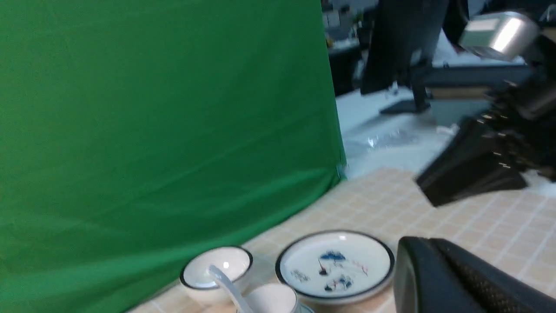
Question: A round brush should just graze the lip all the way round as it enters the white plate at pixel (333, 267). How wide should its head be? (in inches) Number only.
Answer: 6.9

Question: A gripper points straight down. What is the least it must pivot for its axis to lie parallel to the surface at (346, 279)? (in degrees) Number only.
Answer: 89

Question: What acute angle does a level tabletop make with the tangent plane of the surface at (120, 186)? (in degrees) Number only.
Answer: 87

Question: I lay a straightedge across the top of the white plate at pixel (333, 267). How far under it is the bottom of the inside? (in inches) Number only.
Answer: 0.7

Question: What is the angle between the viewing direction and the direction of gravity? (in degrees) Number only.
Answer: 72

